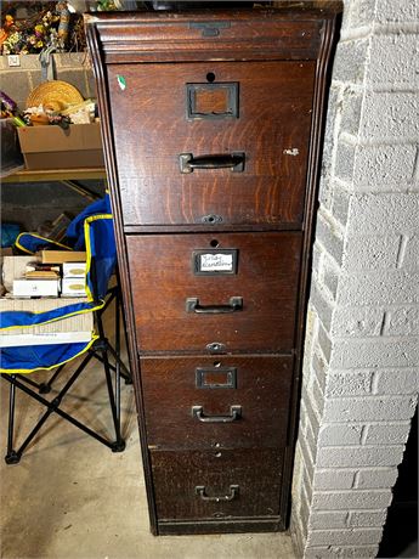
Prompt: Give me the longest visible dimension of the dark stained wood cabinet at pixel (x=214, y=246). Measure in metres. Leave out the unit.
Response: 1.163

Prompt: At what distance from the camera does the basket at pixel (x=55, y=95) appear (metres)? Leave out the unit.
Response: 2.438

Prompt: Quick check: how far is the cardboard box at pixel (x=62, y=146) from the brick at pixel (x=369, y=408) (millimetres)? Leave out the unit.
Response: 1545

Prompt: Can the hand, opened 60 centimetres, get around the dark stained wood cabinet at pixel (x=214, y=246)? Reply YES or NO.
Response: YES

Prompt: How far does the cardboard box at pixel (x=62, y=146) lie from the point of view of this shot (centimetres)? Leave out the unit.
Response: 219.6

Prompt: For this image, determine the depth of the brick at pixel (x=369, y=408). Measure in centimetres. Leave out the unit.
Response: 128.6

